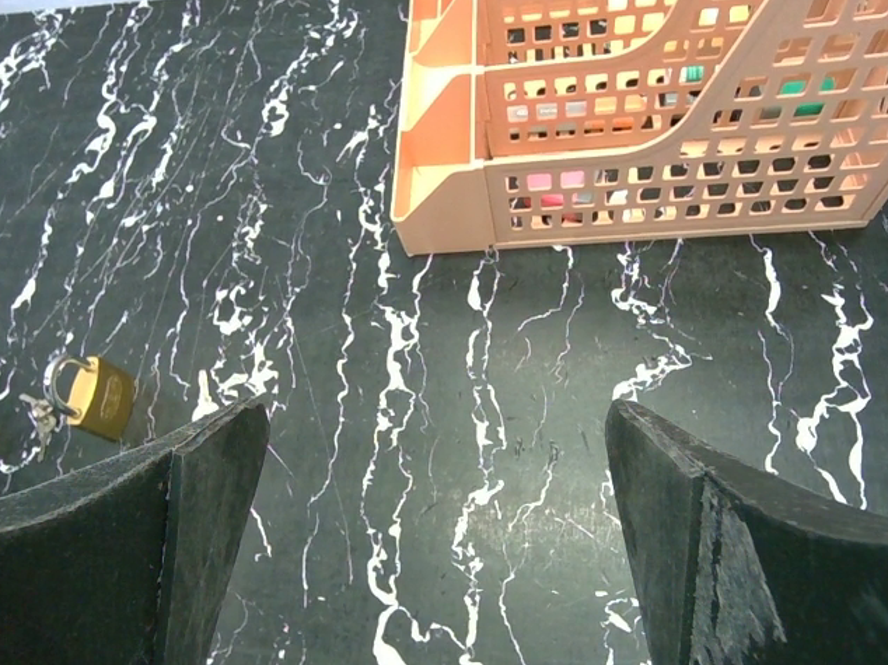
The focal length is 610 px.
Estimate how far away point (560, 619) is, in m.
0.335
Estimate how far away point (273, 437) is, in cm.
40.6
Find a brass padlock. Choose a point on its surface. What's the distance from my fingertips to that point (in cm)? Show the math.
Where the fingertips would meet: pixel (432, 412), depth ≈ 14.9 cm
Brass padlock: pixel (98, 408), depth ≈ 40.1 cm
Forward = object depth − fingertip depth = 40.1 − 14.9 = 25.2 cm
Right of the fingertips ≈ -23.5 cm
Down from the fingertips ≈ 2.7 cm
Distance = √(forward² + right² + down²) = √(25.2² + (-23.5)² + 2.7²) = 34.6 cm
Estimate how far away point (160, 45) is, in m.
0.603
